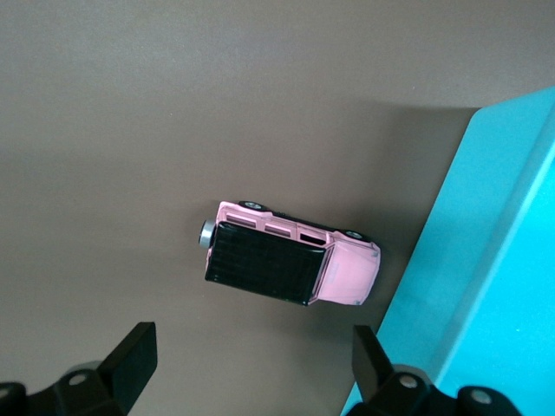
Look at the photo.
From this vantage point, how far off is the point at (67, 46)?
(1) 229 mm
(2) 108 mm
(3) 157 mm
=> (1) 229 mm
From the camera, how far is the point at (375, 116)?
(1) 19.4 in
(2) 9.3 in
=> (2) 9.3 in
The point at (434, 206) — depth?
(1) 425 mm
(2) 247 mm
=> (2) 247 mm
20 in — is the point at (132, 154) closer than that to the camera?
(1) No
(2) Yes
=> (2) Yes
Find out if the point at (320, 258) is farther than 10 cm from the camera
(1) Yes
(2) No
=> (1) Yes
